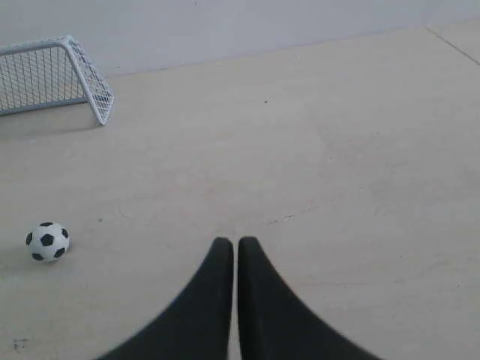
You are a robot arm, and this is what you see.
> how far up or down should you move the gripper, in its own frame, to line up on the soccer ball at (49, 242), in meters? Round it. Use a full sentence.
The gripper's vertical error to the soccer ball at (49, 242), expressed in its own frame, is 0.10 m down.
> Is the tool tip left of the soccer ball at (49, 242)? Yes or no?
No
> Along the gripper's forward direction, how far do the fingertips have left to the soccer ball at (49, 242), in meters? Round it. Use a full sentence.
Along the gripper's pointing direction, the soccer ball at (49, 242) lies ahead of the fingertips by 0.18 m.
